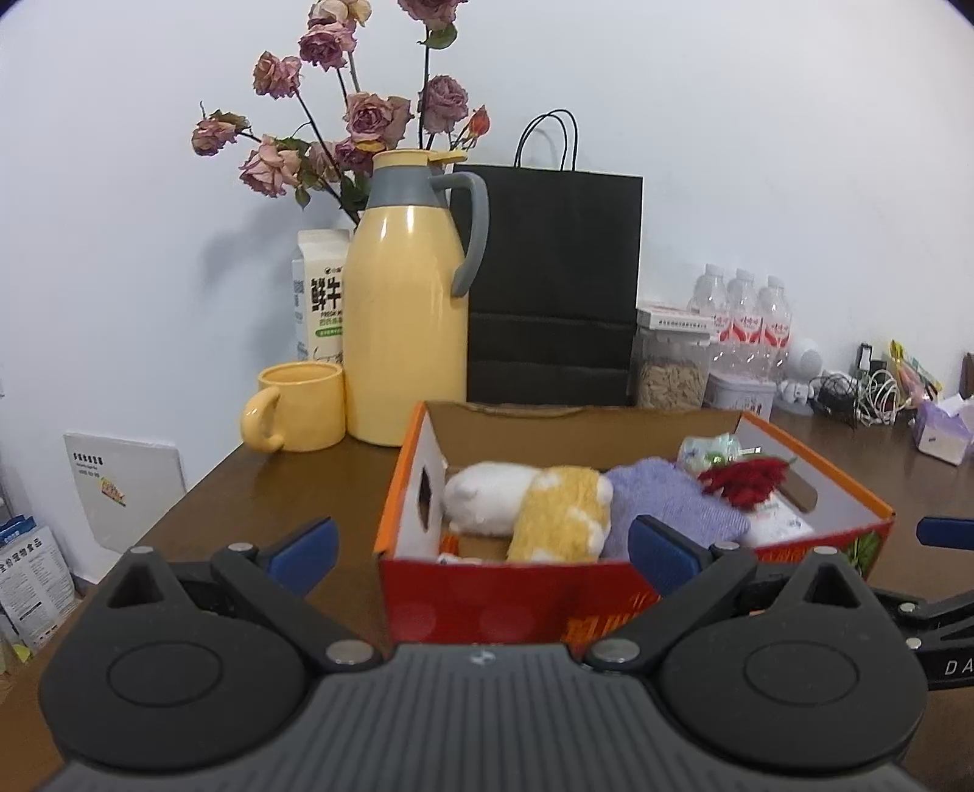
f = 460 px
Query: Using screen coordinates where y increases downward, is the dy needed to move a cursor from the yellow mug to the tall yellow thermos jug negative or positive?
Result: Negative
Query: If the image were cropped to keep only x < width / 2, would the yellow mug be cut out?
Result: No
